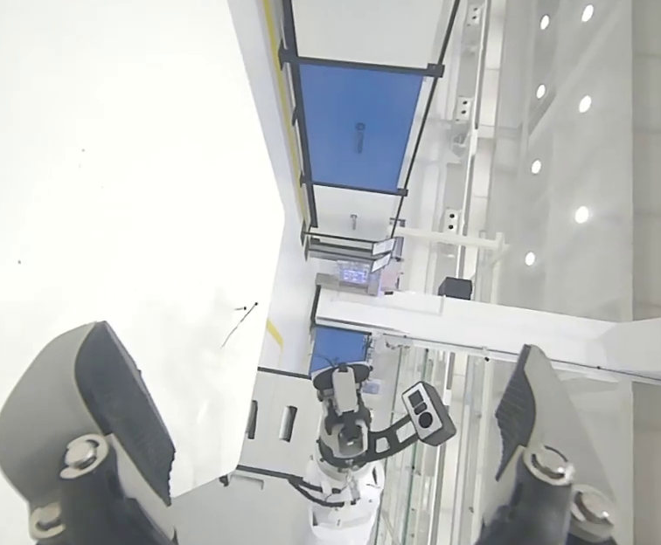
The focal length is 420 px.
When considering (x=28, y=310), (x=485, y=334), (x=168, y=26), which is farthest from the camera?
(x=485, y=334)

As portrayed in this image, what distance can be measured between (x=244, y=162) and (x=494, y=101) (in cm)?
593.3

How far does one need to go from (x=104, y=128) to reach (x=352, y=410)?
1.057ft

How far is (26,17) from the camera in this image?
23.0 centimetres

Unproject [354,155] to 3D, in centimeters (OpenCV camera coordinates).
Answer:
(19.3, -93.1, 335.7)

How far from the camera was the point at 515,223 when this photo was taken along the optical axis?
5429 mm

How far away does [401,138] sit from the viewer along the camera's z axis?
309.7 cm

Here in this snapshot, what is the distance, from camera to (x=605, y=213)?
4172 mm

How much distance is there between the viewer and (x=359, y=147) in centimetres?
326.0

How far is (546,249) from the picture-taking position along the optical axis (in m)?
4.94

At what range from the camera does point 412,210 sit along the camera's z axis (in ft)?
18.41

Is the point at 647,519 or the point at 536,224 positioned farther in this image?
the point at 536,224

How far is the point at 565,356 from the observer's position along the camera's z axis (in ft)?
12.64

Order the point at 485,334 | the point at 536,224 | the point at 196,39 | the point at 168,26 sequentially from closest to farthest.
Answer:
the point at 168,26 → the point at 196,39 → the point at 485,334 → the point at 536,224

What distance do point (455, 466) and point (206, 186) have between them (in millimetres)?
5566

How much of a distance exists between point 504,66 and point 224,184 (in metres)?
6.24

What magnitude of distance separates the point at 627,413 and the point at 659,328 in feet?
2.92

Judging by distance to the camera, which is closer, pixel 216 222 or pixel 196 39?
pixel 196 39

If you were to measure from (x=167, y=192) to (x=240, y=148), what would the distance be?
222 millimetres

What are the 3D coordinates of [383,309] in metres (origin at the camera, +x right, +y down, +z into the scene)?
(0.595, 0.435, 4.432)

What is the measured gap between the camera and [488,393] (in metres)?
5.13

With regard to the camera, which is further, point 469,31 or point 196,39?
point 469,31

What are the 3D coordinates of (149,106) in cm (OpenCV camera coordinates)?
(-15.7, -14.2, 36.1)
